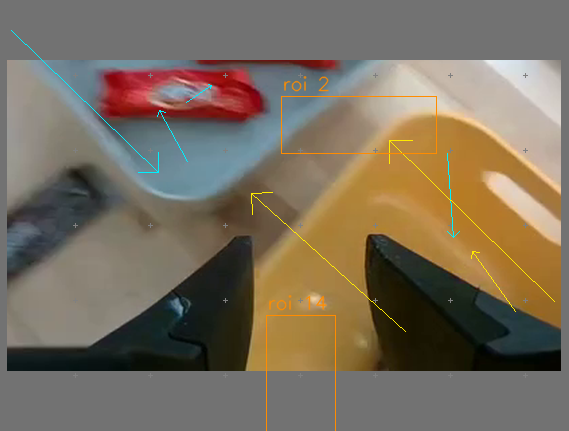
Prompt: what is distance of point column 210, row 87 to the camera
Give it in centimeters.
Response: 23.9 centimetres.

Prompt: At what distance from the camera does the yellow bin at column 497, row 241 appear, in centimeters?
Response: 22.7 centimetres.

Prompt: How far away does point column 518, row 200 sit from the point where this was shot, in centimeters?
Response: 19.8 centimetres.

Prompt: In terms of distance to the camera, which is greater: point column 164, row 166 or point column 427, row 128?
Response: Point column 164, row 166.

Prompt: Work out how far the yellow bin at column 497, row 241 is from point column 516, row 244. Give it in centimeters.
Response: 1.1 centimetres.

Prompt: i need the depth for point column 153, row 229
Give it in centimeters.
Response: 24.1 centimetres.

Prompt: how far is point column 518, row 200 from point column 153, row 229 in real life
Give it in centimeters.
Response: 18.4 centimetres.

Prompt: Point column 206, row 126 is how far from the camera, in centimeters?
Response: 25.0 centimetres.

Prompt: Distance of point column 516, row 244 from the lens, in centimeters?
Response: 21.8 centimetres.

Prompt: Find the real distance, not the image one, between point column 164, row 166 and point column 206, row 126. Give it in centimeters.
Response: 3.4 centimetres.

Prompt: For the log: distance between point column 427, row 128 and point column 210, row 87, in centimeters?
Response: 12.0 centimetres.

